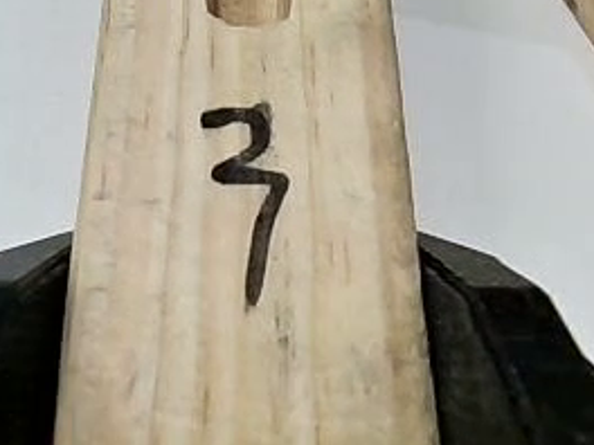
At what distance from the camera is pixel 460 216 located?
13.5 centimetres

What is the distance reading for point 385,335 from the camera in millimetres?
70

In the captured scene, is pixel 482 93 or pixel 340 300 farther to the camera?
pixel 482 93

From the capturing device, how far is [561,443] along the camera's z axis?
0.187 ft

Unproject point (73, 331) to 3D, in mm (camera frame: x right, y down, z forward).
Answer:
(-23, 11, 69)

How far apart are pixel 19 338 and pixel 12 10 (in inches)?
3.54

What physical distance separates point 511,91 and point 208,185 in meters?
0.106

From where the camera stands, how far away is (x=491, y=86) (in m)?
0.158

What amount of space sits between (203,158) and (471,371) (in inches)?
1.42

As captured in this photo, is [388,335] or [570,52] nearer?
[388,335]

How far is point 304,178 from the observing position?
0.248 ft

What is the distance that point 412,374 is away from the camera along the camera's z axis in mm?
69

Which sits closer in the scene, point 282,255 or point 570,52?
point 282,255

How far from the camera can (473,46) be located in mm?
164

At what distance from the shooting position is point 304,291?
71 millimetres

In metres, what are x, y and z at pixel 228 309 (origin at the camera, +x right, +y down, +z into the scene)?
(-0.007, 0.009, 0.069)

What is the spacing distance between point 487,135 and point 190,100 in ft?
0.288

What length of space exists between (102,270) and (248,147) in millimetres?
21

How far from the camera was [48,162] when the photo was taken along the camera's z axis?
0.116 metres

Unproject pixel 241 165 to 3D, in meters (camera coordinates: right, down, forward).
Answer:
(-0.006, -0.006, 0.076)
